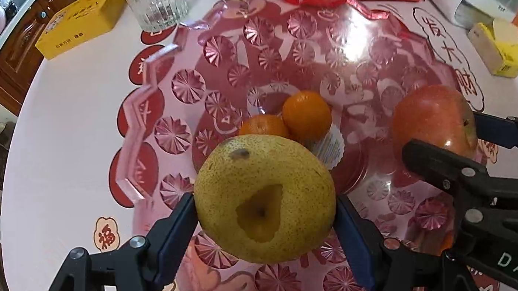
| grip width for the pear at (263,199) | 0.064 m |
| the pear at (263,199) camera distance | 0.093 m |
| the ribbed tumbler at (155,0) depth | 0.222 m |
